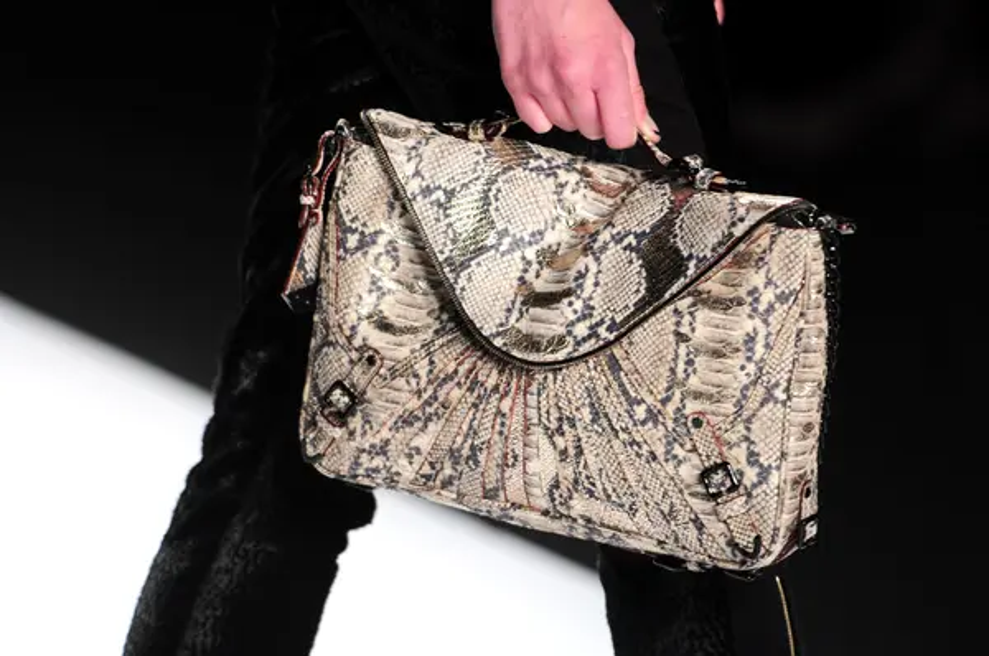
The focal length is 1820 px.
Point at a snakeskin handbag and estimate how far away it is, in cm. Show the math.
Location: (566, 338)
Opposite edges: (299, 249), (818, 427)
Size in the image = √((818 - 299)² + (427 - 249)²) = 549 px
True size ≈ 37.2 cm
Depth = focal length · true size / size in the image = 1820 · 37.2 / 549 = 123.3 cm
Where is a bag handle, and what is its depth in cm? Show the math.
Location: (663, 159)
Opposite edges: (442, 126), (742, 182)
Size in the image = √((742 - 442)² + (182 - 126)²) = 305 px
True size ≈ 20.4 cm
Depth = focal length · true size / size in the image = 1820 · 20.4 / 305 = 121.7 cm
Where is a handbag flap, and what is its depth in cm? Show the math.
Location: (554, 236)
Opposite edges: (406, 203), (706, 269)
Size in the image = √((706 - 406)² + (269 - 203)²) = 307 px
True size ≈ 20.8 cm
Depth = focal length · true size / size in the image = 1820 · 20.8 / 307 = 123.3 cm
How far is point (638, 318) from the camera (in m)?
1.19
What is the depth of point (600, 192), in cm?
123.9
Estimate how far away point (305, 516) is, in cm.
141.8
